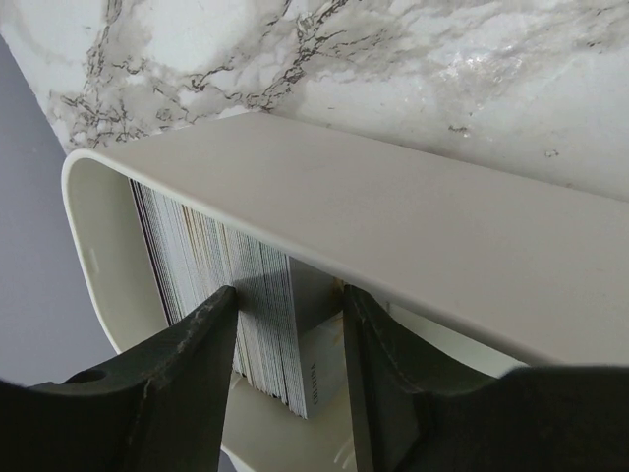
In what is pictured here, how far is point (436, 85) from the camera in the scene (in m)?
0.14

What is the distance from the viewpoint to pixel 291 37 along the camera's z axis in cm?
16.2

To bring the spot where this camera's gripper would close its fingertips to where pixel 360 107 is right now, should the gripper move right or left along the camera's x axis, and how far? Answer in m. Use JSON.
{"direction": "right", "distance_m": 0.024}

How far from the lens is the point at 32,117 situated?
35.5 cm

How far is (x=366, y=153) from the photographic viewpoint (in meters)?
0.14

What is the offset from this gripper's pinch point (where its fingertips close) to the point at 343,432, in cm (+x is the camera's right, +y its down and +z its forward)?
(1.8, 5.1, 0.4)

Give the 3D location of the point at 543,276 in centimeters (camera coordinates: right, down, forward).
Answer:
(4.5, 0.8, 8.2)

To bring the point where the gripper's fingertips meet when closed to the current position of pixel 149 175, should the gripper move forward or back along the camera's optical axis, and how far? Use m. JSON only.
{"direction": "back", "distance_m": 0.033}

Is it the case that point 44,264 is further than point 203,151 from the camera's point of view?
Yes

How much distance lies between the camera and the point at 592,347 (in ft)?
0.22

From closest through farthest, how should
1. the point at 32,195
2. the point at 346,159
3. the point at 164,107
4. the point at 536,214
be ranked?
the point at 536,214
the point at 346,159
the point at 164,107
the point at 32,195

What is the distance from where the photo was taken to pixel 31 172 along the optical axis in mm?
347

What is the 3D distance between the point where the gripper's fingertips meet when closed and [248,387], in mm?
46

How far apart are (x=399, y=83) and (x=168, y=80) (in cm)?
12.8

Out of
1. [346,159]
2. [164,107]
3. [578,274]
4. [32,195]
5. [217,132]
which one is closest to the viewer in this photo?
[578,274]

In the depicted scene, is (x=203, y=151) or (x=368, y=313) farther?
(x=203, y=151)

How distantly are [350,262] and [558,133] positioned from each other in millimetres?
79

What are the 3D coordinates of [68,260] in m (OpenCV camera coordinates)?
(-0.205, 0.020, 0.351)

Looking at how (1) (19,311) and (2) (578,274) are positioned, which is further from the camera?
(1) (19,311)

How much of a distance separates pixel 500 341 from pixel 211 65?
0.17 meters

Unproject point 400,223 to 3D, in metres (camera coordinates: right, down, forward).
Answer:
(0.020, -0.003, 0.098)

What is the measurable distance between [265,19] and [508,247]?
0.13m

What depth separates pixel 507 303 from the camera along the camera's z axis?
0.07 m

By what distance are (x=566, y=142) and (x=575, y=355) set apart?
0.252ft

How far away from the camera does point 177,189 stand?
0.11 metres

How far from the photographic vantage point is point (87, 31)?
24.2 centimetres

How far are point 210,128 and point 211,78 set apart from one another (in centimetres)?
5.1
